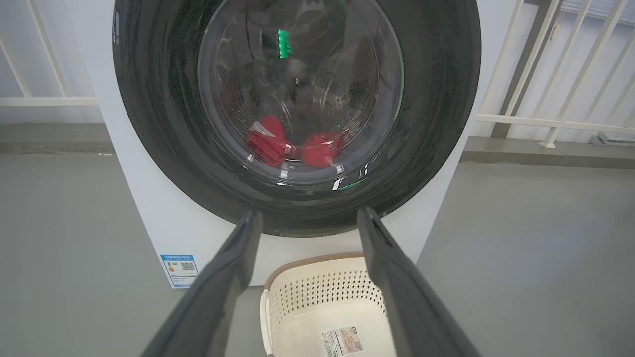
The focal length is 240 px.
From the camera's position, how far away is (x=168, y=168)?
1.077 feet

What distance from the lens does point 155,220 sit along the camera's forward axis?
0.411m

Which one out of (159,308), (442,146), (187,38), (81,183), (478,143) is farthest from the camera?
(478,143)

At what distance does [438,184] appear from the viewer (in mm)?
439

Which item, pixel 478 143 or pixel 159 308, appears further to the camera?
pixel 478 143

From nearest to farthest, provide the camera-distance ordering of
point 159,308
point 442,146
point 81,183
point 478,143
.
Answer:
1. point 442,146
2. point 159,308
3. point 81,183
4. point 478,143

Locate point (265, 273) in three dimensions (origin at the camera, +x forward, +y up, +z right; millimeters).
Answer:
(518, -213, -109)

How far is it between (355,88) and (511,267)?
0.657 meters

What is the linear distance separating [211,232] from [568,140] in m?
1.703

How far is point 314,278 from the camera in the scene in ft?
1.616

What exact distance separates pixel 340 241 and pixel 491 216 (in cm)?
64.4

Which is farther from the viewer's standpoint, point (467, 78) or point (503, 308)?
point (503, 308)

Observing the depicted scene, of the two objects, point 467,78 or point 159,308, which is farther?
point 159,308

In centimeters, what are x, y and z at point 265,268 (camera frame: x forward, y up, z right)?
(50.9, -19.8, -10.7)

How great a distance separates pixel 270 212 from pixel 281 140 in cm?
14.1

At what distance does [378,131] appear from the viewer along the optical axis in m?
0.395

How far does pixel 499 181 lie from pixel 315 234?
1002 mm

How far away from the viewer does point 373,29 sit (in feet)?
1.027

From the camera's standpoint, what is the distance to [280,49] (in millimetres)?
346

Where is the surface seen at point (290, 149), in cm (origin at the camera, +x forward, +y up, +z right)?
(45.6, 4.5, -4.8)

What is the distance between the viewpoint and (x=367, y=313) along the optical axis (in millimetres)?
514

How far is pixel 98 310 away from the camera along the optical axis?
474 millimetres

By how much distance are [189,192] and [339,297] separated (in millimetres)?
378
